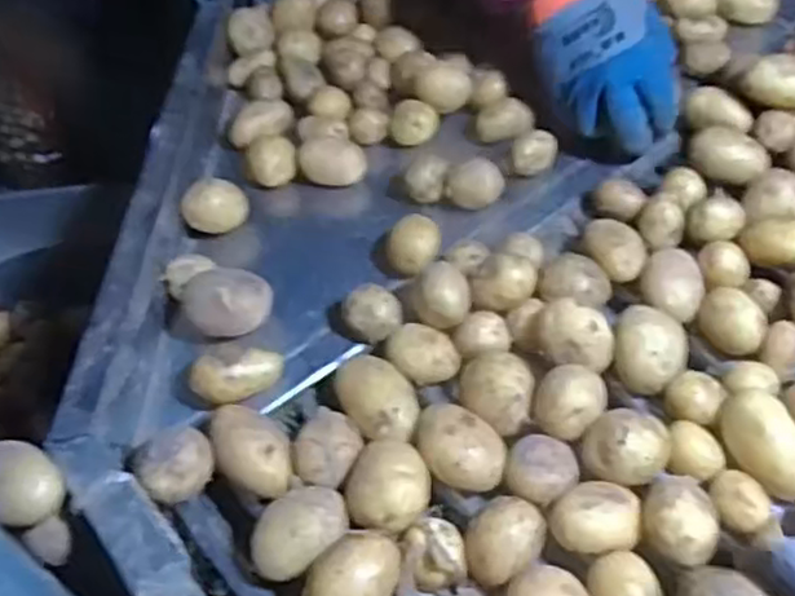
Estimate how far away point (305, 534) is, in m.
0.448
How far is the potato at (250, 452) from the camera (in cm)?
50.2
